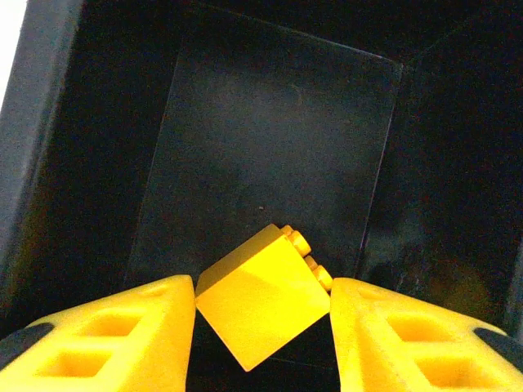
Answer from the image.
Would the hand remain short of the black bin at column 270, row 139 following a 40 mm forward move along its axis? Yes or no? Yes
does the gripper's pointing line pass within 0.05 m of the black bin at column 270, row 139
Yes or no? Yes
